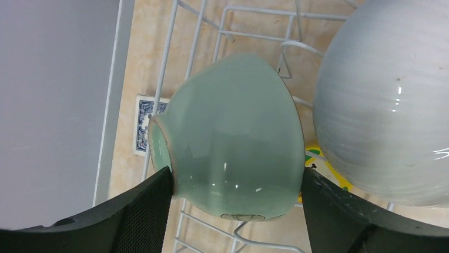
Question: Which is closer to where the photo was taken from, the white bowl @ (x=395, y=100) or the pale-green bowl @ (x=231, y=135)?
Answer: the white bowl

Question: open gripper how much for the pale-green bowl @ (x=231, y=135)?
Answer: 9.2 cm

